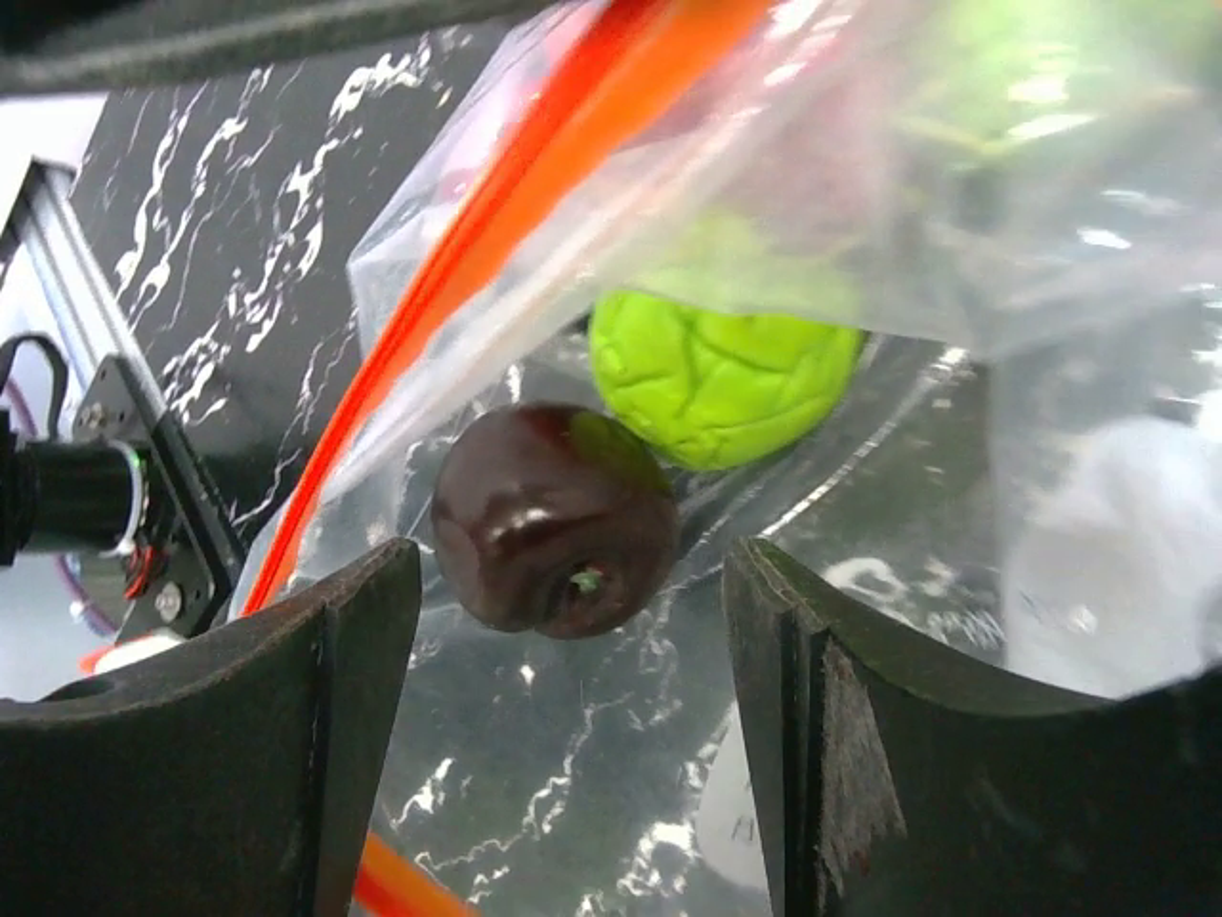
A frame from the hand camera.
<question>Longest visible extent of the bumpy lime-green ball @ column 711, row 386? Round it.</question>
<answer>6 cm</answer>
